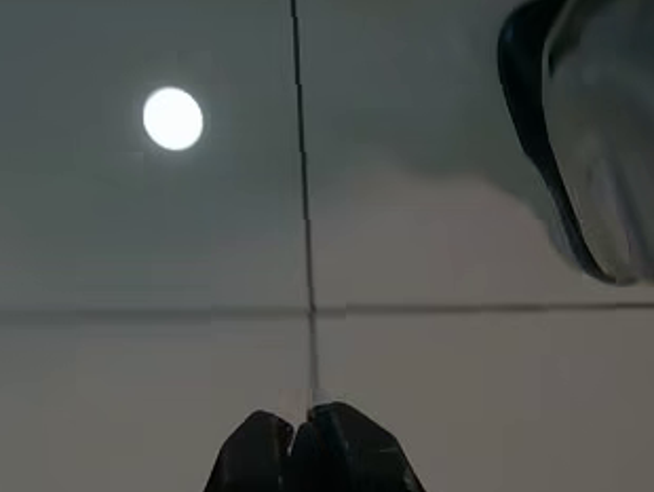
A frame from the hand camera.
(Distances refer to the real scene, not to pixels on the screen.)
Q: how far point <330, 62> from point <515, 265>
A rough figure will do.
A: 8 inches
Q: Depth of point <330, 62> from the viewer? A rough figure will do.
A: 24 inches
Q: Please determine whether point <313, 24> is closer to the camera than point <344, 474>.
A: no
